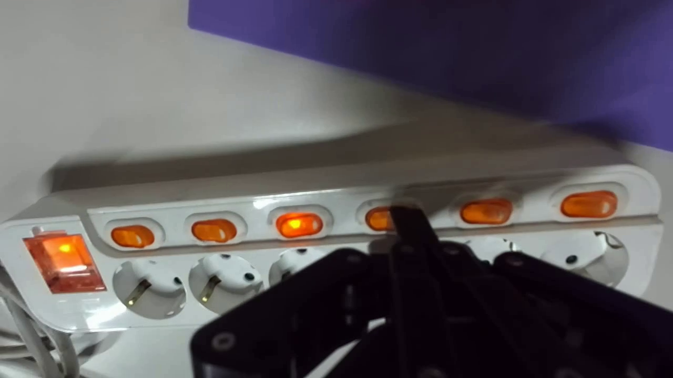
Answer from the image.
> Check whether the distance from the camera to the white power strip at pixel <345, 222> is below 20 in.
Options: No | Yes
Yes
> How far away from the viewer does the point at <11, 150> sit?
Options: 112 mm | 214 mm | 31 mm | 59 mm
214 mm
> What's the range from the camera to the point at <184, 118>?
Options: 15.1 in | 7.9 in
7.9 in
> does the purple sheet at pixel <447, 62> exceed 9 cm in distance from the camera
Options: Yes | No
Yes
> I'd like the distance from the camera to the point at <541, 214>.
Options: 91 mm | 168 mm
168 mm
